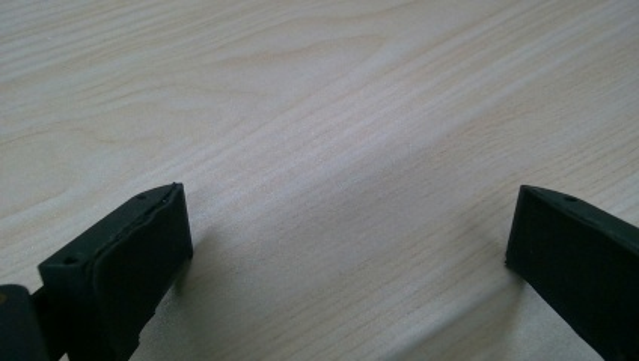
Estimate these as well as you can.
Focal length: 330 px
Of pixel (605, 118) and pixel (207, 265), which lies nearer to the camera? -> Pixel (207, 265).
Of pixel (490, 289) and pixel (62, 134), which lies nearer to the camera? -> Pixel (490, 289).
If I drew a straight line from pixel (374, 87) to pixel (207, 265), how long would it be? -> 8.6 cm.
